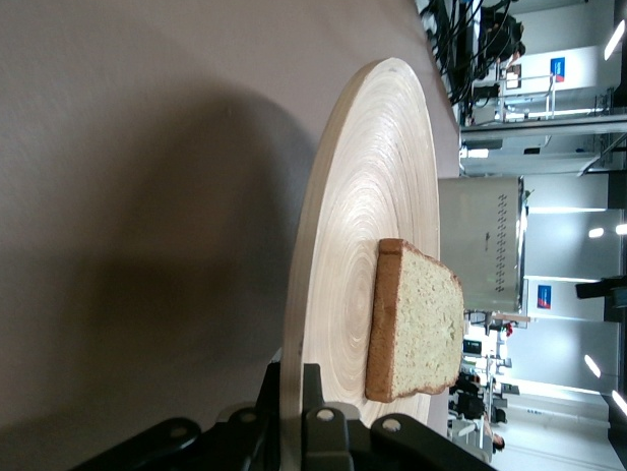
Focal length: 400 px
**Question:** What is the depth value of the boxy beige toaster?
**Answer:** Around 68.9 centimeters.

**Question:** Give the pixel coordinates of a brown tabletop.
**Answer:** 145,172

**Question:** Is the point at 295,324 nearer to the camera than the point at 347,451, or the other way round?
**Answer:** The point at 347,451.

